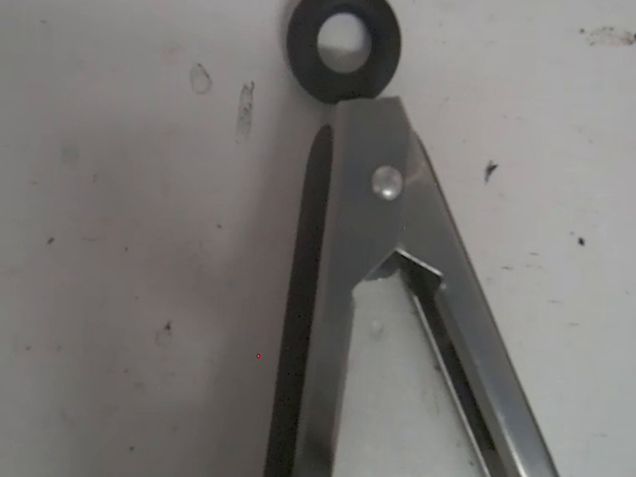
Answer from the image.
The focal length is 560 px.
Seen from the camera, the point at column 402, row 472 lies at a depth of 12cm.
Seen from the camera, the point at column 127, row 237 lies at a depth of 11cm.
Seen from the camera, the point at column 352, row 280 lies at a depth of 10cm.
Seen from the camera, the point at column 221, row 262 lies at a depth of 11cm.
